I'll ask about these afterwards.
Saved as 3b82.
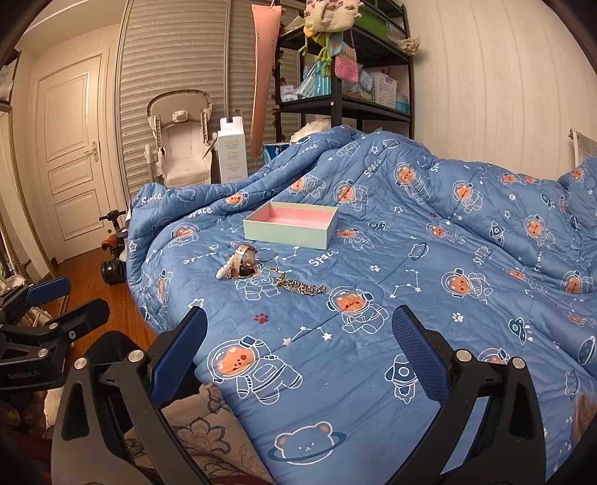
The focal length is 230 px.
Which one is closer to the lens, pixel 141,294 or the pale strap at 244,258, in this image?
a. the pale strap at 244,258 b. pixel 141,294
a
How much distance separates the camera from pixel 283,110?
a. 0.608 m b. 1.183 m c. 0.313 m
b
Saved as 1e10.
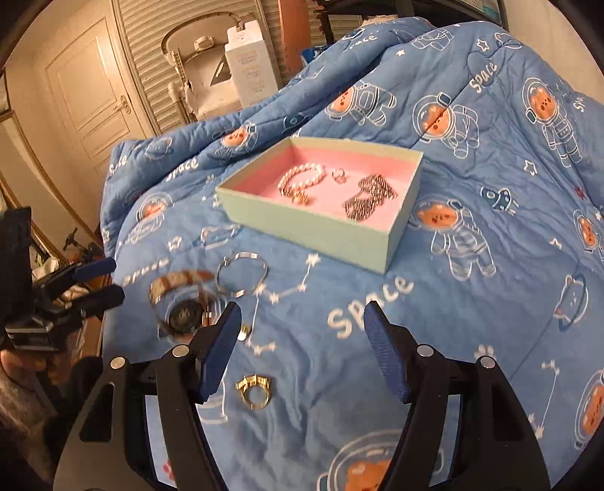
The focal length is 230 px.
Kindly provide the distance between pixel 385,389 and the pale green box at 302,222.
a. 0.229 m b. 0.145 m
b
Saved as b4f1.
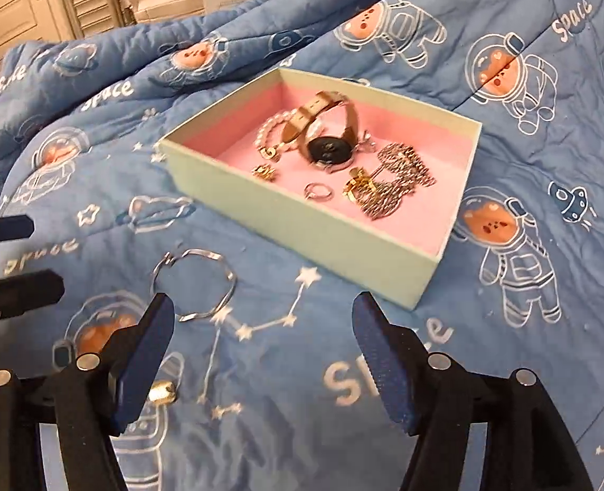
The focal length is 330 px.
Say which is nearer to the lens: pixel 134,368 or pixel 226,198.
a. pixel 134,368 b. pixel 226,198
a
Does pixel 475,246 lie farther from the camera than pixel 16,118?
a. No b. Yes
a
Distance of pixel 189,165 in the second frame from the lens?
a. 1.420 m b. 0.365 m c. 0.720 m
b
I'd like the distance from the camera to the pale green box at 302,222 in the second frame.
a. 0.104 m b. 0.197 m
b
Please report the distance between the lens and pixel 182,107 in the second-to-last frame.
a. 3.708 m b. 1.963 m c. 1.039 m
c
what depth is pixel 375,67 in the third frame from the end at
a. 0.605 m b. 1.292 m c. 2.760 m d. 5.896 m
b
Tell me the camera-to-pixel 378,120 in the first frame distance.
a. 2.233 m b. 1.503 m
b
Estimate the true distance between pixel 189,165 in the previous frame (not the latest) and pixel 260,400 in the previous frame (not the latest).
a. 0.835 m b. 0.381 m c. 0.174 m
b
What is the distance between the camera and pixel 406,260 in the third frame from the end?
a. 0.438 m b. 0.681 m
a
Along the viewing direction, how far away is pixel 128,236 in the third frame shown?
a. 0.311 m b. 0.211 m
b
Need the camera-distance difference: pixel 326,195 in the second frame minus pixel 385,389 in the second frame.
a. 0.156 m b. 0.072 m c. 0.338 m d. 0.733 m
a
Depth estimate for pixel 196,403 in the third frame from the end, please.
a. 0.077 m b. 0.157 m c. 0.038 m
b
